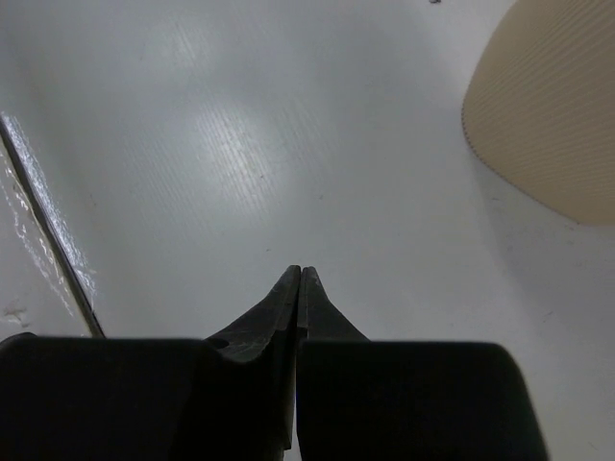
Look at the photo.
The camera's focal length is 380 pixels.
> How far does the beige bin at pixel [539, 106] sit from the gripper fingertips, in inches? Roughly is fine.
8 inches.
